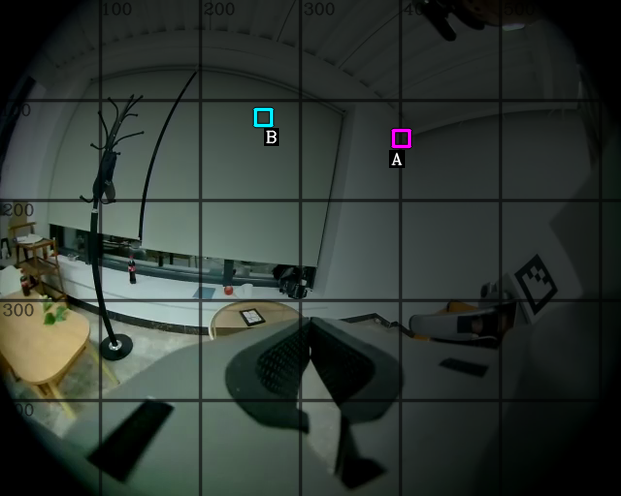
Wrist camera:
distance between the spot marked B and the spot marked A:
6.2 feet
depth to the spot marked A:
5.4 feet
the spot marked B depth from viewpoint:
3.6 feet
